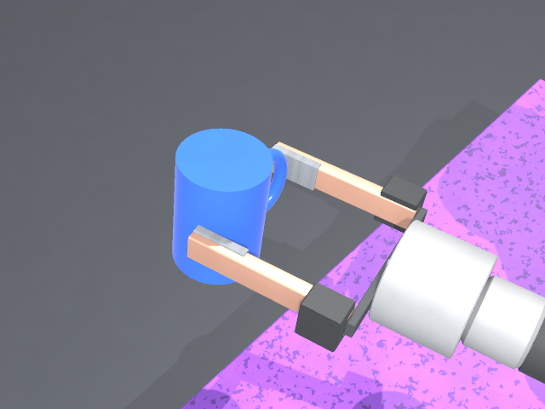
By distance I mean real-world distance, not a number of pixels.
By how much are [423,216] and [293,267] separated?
967 mm

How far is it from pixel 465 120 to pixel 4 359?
3.479 ft

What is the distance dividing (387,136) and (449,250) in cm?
121.4

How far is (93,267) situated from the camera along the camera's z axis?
62.16 inches

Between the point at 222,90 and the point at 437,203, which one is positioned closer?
the point at 437,203

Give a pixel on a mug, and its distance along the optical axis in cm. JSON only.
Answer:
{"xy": [223, 192], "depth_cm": 49.8}

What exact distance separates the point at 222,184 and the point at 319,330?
0.111m

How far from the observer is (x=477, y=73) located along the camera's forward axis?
1.763 m

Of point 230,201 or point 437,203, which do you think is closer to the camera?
point 230,201

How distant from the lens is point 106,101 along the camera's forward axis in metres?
1.863

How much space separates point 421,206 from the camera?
0.571 m

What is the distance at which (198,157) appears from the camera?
0.518 metres

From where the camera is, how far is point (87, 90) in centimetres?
189.5

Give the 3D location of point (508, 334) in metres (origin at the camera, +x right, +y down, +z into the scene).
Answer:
(0.145, 0.080, 0.479)

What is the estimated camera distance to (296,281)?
49.5cm

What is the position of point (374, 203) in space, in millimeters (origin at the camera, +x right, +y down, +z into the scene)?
(75, -1, 570)

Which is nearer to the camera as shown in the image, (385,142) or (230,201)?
(230,201)

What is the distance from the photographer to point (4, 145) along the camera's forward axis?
1819 millimetres
